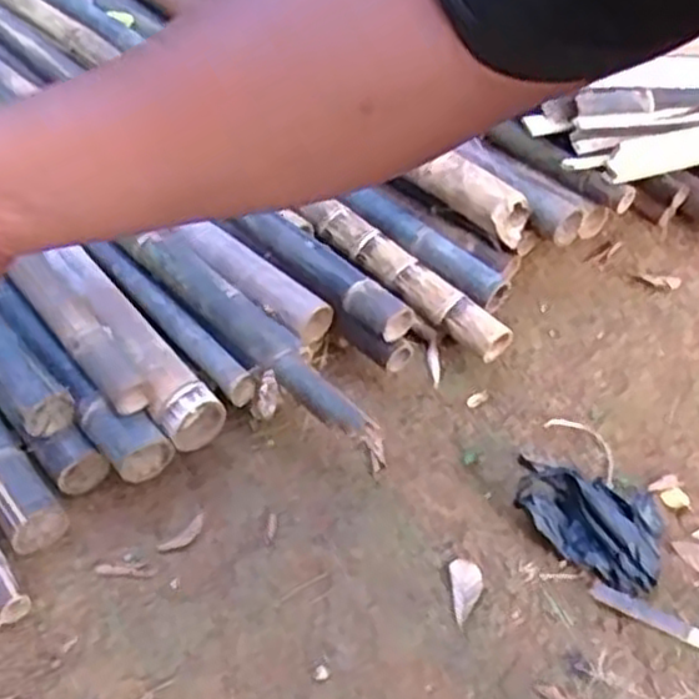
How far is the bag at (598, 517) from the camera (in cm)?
137.1
